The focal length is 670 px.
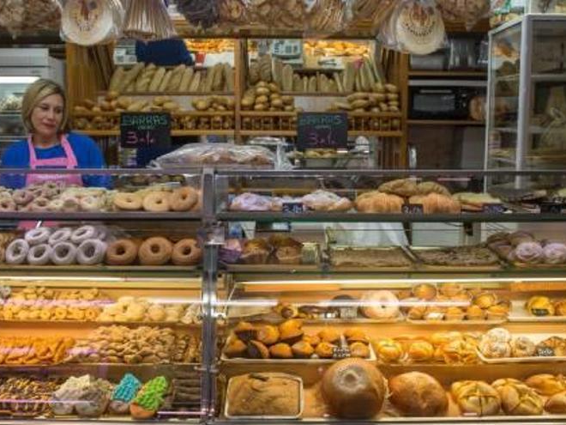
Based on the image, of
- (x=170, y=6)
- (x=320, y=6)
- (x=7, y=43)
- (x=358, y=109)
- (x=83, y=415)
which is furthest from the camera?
(x=7, y=43)

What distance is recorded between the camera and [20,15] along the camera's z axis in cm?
304

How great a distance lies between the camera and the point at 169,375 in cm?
253

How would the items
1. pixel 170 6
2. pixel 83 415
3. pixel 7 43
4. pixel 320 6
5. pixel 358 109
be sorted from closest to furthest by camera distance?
pixel 83 415 → pixel 320 6 → pixel 170 6 → pixel 358 109 → pixel 7 43

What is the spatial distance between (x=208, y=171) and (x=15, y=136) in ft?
13.7

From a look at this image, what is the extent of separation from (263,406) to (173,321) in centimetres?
59

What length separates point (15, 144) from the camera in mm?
3787

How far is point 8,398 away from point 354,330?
1.35 meters

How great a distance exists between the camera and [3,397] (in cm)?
241

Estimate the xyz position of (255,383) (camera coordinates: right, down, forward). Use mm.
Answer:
(-99, 624, 2449)

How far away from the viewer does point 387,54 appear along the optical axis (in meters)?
5.59

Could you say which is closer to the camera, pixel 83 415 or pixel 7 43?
pixel 83 415

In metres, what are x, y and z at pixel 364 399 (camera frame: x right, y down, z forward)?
(0.27, 0.63, 2.27)

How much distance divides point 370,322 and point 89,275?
1146 mm

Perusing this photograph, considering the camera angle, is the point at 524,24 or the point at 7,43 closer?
the point at 524,24

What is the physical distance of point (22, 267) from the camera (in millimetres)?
2509

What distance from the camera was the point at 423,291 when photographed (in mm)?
2833

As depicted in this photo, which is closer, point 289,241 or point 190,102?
point 289,241

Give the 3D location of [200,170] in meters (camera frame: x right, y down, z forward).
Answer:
(-0.32, -0.16, 2.59)

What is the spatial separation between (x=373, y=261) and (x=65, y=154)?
2013 mm

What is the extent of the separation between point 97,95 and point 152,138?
1862mm

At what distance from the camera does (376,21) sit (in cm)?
316

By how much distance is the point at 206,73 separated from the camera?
5546 mm
